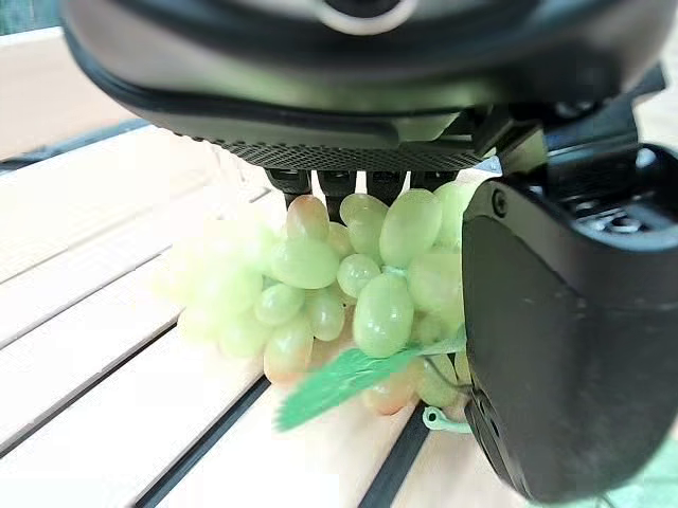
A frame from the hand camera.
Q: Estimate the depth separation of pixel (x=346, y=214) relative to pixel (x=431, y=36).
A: 9.4 centimetres
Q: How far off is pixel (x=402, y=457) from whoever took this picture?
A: 12.8 centimetres
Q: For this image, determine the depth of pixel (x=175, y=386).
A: 15.8 centimetres
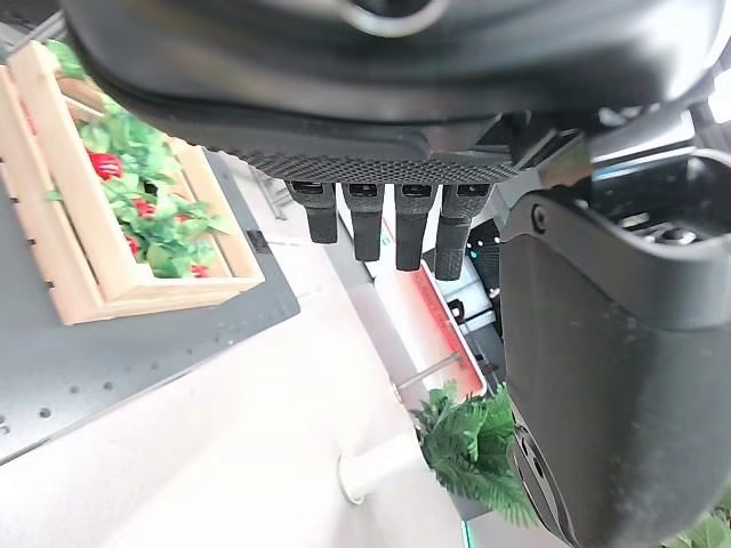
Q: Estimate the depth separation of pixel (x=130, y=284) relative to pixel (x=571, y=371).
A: 34.8 centimetres
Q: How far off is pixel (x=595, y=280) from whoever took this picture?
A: 5.3 centimetres
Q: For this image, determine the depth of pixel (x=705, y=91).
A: 4.5 centimetres
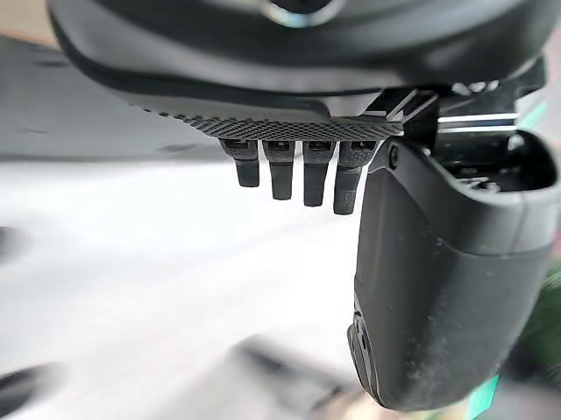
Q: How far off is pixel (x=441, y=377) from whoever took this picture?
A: 7.2 centimetres
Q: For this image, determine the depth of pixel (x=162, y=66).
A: 4.7 centimetres
